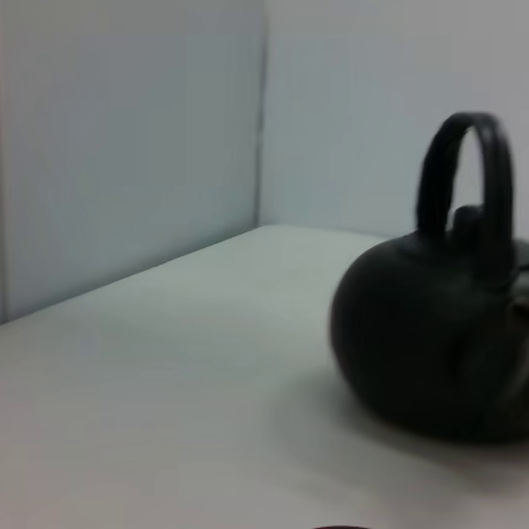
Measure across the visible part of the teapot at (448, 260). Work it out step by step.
Actual size ~ 16.3 cm
Edge pixels: (448, 118), (448, 440)
Size in the image = 440 - 118 = 322 px
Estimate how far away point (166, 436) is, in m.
0.366
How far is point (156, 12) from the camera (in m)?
0.634
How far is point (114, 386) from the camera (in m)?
0.423
